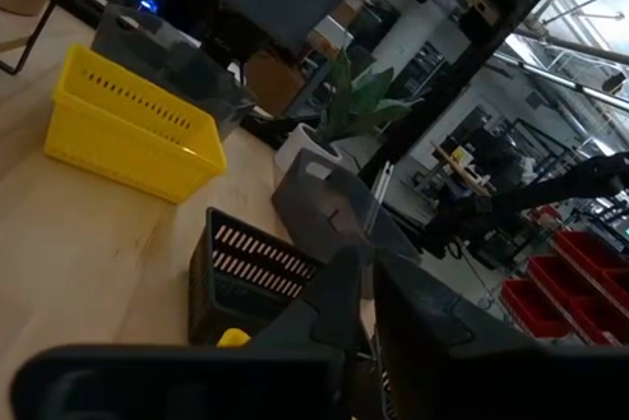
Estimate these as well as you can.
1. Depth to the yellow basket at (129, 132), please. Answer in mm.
348 millimetres
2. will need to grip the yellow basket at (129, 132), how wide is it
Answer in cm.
15.3 centimetres
